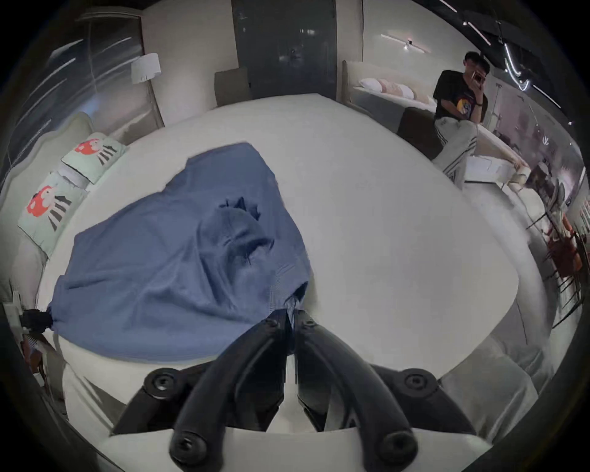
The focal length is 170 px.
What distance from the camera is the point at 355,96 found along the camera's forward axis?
1.868 meters

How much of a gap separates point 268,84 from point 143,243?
274.3 cm

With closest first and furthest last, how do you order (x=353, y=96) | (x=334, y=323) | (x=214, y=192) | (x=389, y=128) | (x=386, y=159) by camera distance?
1. (x=334, y=323)
2. (x=214, y=192)
3. (x=386, y=159)
4. (x=389, y=128)
5. (x=353, y=96)

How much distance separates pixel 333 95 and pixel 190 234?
311.4 centimetres

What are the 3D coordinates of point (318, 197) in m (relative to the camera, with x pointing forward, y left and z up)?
(0.252, -0.035, 0.059)

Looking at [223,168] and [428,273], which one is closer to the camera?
[428,273]

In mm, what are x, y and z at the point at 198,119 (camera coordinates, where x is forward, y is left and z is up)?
(776, 574, 696)

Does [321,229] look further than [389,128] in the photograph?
No

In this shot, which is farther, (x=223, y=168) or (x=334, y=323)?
(x=223, y=168)

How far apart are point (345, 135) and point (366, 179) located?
22.2 cm

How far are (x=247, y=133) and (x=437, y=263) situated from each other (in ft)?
1.816

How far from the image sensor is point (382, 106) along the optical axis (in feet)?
4.677

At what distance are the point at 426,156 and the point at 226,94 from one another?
6.529 feet

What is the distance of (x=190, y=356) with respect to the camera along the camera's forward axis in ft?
0.401

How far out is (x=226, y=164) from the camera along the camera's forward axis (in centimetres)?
30.9

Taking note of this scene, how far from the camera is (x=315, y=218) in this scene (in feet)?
0.740

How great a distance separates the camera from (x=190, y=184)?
27.9 centimetres

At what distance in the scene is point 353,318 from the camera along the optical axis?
0.151m

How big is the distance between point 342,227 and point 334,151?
220mm

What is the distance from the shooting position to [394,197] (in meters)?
0.251

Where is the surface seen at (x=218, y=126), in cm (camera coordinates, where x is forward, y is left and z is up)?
(56.6, 30.5, 44.4)

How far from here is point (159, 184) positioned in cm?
31.9

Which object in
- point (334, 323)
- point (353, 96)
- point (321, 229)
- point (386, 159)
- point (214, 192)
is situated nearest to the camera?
point (334, 323)
